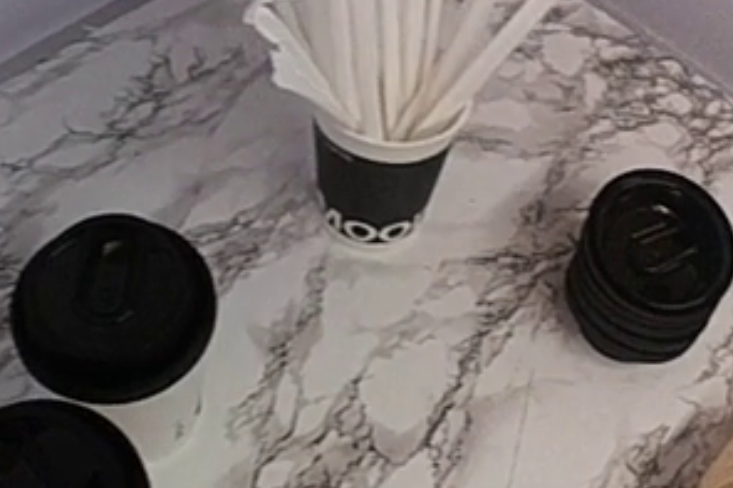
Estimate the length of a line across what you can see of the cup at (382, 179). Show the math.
Actual size ≈ 6.8 cm
Opposite edges: (317, 182), (438, 177)
Apparent size = √((438 − 317)² + (182 − 177)²) = 121 px
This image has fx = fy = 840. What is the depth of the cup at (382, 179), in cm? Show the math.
Depth = focal length × actual size / apparent size = 840 × 6.8 / 121 = 47.2 cm
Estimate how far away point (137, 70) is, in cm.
58.8
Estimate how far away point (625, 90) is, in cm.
58.9
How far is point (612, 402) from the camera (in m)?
0.448
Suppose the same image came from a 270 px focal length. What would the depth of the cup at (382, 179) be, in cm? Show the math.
Depth = focal length × actual size / apparent size = 270 × 6.8 / 121 = 15.2 cm
